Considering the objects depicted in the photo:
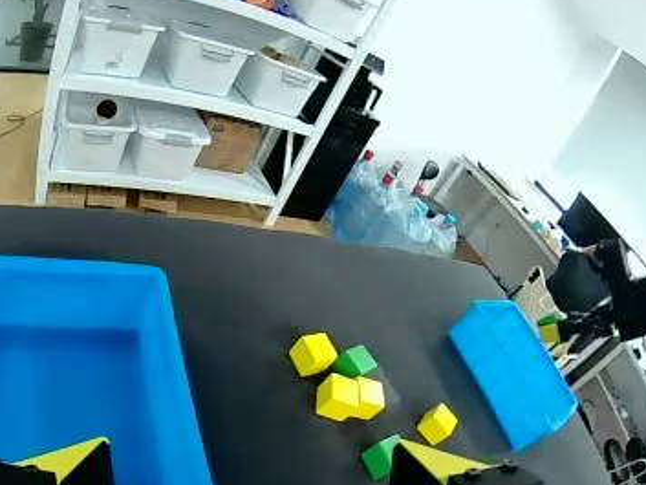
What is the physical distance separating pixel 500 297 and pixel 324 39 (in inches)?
44.60

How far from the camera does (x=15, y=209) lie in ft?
1.049

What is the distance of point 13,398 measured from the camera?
0.190m

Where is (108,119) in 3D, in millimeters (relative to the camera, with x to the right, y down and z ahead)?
(-755, -485, 1215)

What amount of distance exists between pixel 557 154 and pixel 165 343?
4.107m

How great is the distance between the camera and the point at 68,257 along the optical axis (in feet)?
1.039

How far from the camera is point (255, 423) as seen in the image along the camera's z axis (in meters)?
0.293

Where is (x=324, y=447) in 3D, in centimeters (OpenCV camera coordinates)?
(0.7, 18.1, 31.1)

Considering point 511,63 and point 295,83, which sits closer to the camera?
point 295,83

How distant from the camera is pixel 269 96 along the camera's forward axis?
58.27 inches

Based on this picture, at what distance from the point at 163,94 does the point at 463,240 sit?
2793 mm

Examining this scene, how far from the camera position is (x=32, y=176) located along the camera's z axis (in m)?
1.298

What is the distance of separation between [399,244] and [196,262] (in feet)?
5.246

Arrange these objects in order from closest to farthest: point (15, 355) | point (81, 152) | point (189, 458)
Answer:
1. point (189, 458)
2. point (15, 355)
3. point (81, 152)

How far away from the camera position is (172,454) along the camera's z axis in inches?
8.07

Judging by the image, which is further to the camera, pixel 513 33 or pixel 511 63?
pixel 511 63

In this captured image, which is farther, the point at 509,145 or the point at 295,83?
the point at 509,145

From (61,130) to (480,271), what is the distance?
5.007ft

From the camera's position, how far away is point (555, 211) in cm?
319.1

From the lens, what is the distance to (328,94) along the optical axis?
167.9 cm

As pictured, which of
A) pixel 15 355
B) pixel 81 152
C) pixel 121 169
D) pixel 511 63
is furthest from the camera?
pixel 511 63

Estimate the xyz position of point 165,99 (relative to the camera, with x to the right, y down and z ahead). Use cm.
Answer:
(-54.1, -54.0, 125.5)

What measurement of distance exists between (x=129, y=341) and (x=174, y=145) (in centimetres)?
129.9
